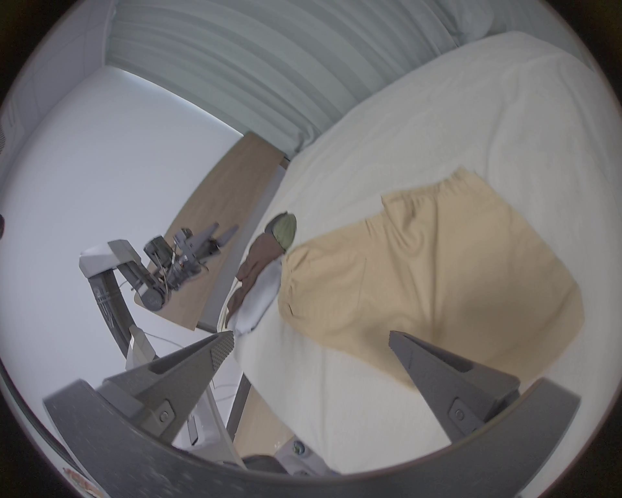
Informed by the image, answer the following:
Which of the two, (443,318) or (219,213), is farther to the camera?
(219,213)

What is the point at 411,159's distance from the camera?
306mm

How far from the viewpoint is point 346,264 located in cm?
29.7

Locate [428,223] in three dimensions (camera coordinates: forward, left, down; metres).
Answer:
(0.199, -0.160, -0.035)

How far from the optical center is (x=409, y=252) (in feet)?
0.655

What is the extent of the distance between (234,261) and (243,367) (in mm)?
699

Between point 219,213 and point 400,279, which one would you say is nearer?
point 400,279

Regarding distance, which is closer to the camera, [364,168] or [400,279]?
[400,279]

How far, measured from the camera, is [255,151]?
48.09 inches

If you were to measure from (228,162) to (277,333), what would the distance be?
121.3cm

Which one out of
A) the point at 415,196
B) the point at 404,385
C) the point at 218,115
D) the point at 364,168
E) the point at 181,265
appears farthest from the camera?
the point at 218,115

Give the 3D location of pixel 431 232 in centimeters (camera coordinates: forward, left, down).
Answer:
(19.1, -16.0, -2.2)

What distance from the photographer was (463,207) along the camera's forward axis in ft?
0.599

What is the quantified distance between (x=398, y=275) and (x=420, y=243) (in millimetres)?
52

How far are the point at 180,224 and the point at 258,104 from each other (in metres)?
1.026

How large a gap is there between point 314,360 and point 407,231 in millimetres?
261

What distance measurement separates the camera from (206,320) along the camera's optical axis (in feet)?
2.815

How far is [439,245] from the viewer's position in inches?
7.60

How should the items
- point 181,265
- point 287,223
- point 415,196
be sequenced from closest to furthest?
point 415,196, point 181,265, point 287,223

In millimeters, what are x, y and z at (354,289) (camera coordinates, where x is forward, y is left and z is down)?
(253, -69, 61)

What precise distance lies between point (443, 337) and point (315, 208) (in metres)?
0.492

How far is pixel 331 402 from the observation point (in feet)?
0.659

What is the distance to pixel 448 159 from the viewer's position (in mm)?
229
